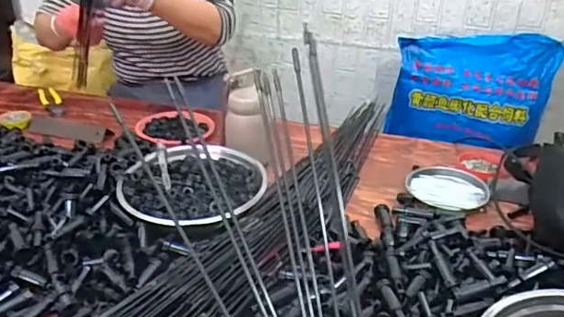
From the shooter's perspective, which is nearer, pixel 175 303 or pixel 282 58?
pixel 175 303

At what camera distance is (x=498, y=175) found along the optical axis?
96.4cm

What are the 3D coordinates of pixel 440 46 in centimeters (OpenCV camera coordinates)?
(50.4, -35.4, 169.0)

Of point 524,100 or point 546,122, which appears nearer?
point 524,100

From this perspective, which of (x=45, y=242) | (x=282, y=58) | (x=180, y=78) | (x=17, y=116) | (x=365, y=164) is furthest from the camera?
(x=282, y=58)

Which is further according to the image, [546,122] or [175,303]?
[546,122]

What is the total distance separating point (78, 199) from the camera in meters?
0.812

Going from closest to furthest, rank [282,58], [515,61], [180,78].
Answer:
[180,78] → [515,61] → [282,58]

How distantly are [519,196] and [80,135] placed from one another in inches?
34.80

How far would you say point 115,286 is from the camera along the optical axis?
67.1cm

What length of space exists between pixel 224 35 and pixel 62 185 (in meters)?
0.632

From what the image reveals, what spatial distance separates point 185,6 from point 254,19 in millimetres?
938

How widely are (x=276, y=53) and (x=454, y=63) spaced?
2.474ft

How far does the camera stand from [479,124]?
5.638 ft

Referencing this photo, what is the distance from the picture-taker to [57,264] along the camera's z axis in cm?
70.3

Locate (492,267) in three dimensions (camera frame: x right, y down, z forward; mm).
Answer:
(275, 142, 690)

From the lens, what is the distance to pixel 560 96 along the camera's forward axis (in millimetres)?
1872

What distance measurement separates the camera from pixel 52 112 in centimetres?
125.7

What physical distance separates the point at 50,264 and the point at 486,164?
2.577 feet

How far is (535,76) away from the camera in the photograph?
1.689 m

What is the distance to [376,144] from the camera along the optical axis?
1100 millimetres

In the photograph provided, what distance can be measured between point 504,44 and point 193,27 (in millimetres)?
1001

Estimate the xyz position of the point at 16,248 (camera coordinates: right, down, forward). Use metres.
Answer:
(-0.362, 0.122, 0.716)
